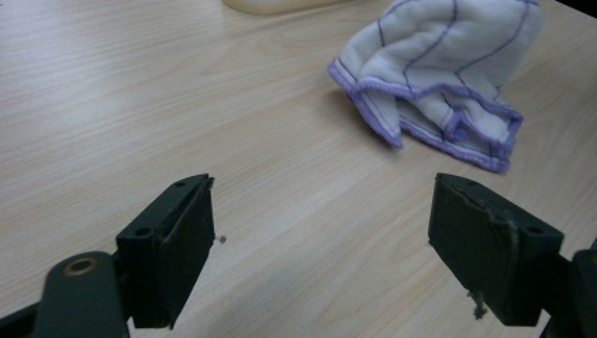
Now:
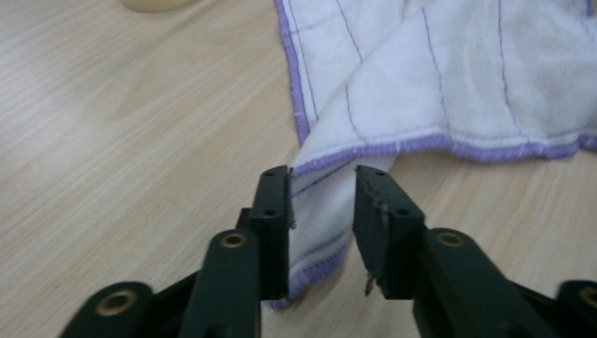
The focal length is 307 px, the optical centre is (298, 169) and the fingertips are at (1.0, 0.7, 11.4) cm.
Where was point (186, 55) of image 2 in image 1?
[263, 48]
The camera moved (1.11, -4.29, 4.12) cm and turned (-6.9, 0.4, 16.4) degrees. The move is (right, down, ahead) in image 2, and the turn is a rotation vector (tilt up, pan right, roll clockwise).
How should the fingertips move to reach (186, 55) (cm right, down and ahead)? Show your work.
In image 1: (263, 48)
Lens distortion: small
Without the rotation = (263, 48) rotated by (6.9, -0.4, -16.4) degrees = (219, 20)
Parallax in y = 20 − 55 = -35 px
Pixels from centre = 20 − 169 = -149 px
Depth = (focal length × move down − pixels from centre × move ahead) ÷ parallax = (307 × (-4.29) − (-149) × 4.12) ÷ (-35) = (-1317.03 − (-613.88)) ÷ (-35) = -703.15 ÷ (-35) = 20.1 cm
Right of the camera = (x − centre x) × depth ÷ focal length = (186 − 298) × 20.1 ÷ 307 = -7.3 cm
Down from the camera = (y − centre y) × depth ÷ focal length = (55 − 169) × 20.1 ÷ 307 = -7.5 cm
Offset = (right, down, depth) − fingertips = (-7.3, -7.5, 20.1) − (1.0, 0.7, 11.4) = (-8.3, -8.2, 8.7) cm
Is that point where the fingertips would close? no
